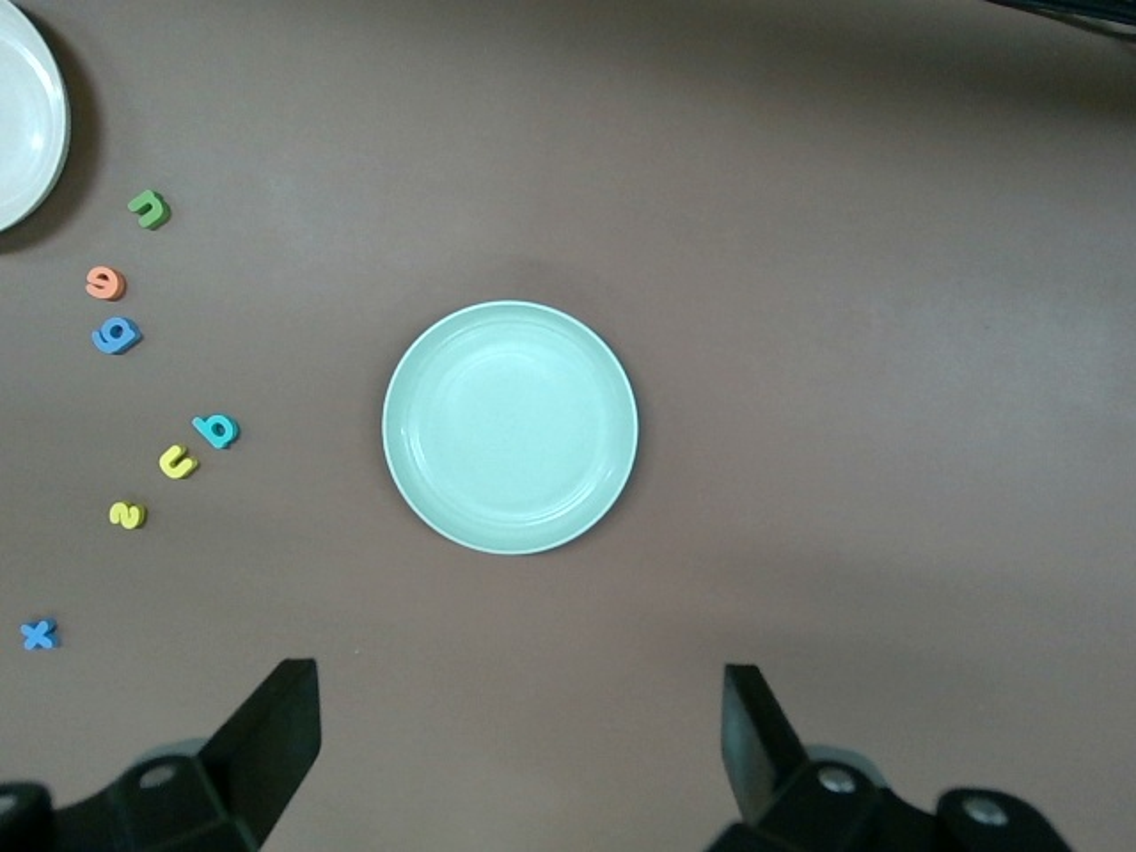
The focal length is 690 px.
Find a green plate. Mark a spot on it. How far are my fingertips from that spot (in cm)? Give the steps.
Where the fingertips would meet: pixel (527, 679), depth: about 16.4 cm
Green plate: pixel (510, 421), depth: about 55.2 cm
Forward = object depth - fingertip depth = 55.2 - 16.4 = 38.8 cm
Right of the fingertips: about -3.9 cm
Down from the fingertips: about -6.6 cm
Distance = sqrt(forward^2 + right^2 + down^2) = sqrt(38.8^2 + (-3.9)^2 + (-6.6)^2) = 39.6 cm
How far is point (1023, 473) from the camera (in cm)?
55.3
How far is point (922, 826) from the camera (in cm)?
10.1
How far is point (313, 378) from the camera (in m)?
0.56
